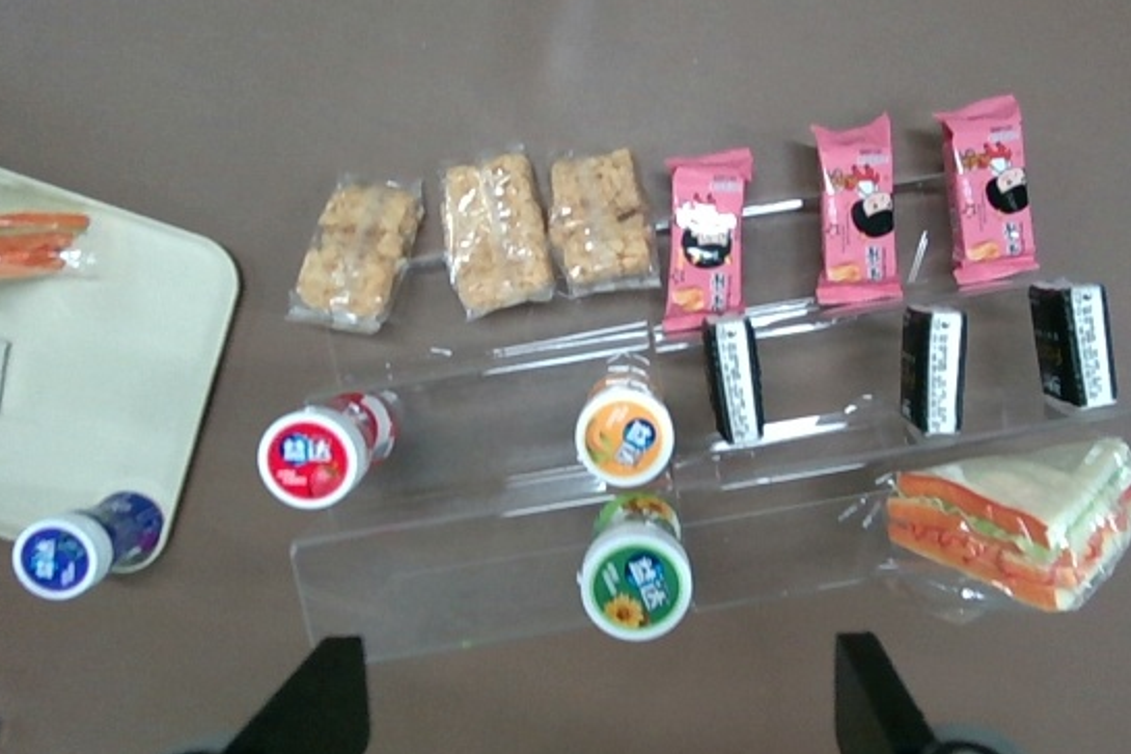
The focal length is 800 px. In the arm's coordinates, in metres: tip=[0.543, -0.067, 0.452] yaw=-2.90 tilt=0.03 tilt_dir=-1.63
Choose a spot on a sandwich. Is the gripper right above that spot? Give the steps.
Sandwich: pixel (1038, 522)
Going straight down, the gripper lands at: (639, 411)
Gap right in the image ≈ 0.188 m
Gap up in the image ≈ -0.046 m
Image right, in the arm's axes = (cos(yaw), sin(yaw)) = (cos(-2.90), sin(-2.90)) = (-0.971, -0.239)
Image up, in the arm's axes = (-sin(yaw), cos(yaw)) = (0.239, -0.971)
Move = gap right * image right + gap up * image up = 0.188 * (-0.971, -0.239) + (-0.046) * (0.239, -0.971) = (-0.194, 0.000) m
New position = tip + move = (0.543, -0.067) + (-0.194, 0.000) = (0.349, -0.067) m
Length of the move = sqrt((-0.194)^2 + 0.000^2) = 0.194 m
Lined up (within 0.02 m)? 0.194 >= 0.02, so no
